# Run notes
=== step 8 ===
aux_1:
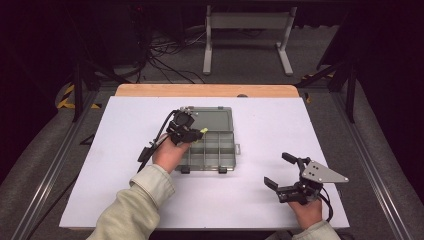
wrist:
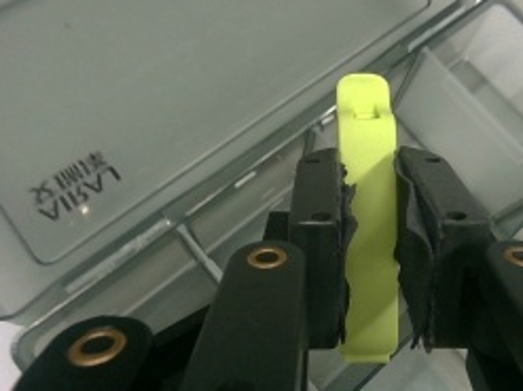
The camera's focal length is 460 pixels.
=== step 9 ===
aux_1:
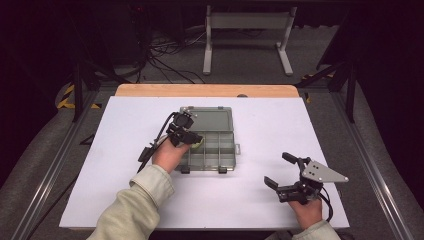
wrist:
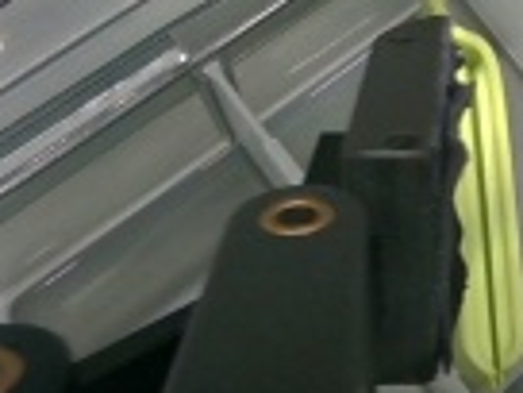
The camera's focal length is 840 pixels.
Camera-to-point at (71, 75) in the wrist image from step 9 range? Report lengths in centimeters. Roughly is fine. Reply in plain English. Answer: Around 13 cm.
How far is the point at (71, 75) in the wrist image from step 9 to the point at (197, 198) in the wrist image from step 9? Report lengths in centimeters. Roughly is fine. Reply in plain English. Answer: My estimate is 3 cm.
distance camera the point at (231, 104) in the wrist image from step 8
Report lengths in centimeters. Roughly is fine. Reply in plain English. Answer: About 18 cm from the camera.
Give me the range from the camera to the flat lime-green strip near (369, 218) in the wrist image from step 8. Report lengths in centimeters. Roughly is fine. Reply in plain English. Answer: That's 10 cm.
